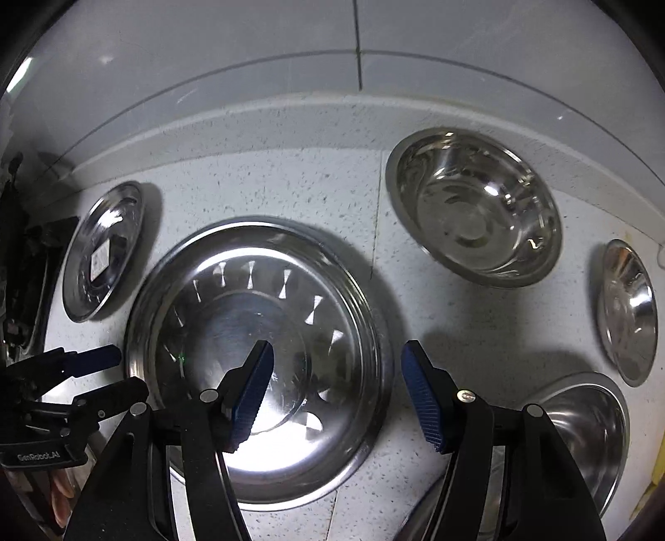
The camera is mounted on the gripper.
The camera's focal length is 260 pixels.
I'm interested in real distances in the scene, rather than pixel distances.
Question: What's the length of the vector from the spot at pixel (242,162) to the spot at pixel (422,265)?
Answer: About 0.196 m

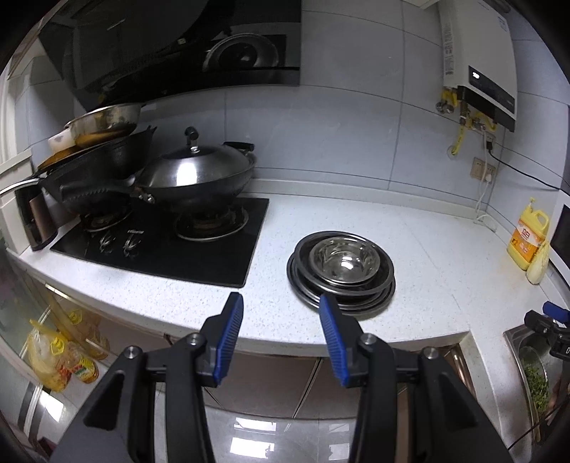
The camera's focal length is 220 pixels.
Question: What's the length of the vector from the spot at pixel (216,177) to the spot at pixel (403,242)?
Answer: About 0.496 m

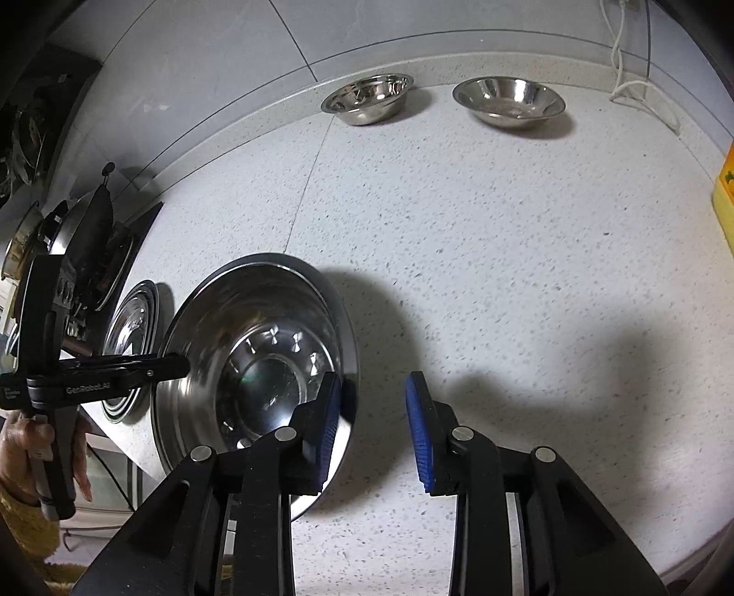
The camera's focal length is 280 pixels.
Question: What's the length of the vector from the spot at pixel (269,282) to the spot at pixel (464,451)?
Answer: About 0.164 m

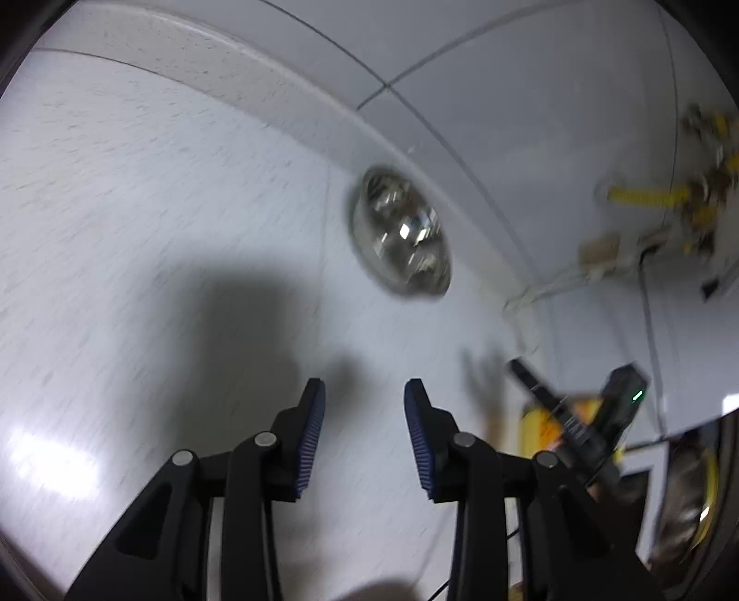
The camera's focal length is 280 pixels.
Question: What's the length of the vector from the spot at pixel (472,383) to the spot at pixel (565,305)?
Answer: About 0.405 m

